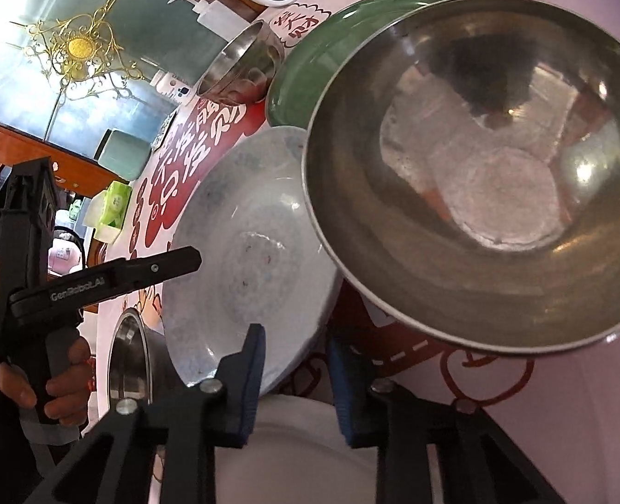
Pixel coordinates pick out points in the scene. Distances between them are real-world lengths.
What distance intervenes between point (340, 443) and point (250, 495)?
0.343ft

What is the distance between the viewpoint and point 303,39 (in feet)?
0.71

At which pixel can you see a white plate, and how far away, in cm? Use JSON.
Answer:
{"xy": [293, 462], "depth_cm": 12.5}

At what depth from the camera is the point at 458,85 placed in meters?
0.07

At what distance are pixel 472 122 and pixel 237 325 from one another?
0.17 meters

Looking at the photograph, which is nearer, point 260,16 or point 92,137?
point 260,16

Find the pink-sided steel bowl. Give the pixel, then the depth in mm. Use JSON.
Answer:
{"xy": [492, 161], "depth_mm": 80}

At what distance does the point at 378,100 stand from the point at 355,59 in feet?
0.07

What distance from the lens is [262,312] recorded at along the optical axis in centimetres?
16.2

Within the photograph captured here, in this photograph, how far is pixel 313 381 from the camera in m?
0.14

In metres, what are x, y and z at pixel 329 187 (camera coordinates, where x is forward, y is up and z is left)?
(0.082, 0.019, -0.006)

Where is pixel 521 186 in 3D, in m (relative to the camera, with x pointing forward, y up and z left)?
(0.076, 0.023, -0.074)

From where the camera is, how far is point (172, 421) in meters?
0.06

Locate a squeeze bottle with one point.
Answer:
(219, 16)

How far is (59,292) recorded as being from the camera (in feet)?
0.35

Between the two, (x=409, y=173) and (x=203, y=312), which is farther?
(x=203, y=312)

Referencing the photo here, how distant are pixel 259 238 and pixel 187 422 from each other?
13.7cm

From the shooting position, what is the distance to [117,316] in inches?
16.13

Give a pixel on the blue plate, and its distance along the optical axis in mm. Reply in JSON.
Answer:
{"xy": [247, 254], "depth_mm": 188}

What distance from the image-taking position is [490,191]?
8.2 cm

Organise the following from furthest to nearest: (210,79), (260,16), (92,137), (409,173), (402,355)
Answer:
(92,137), (260,16), (210,79), (402,355), (409,173)
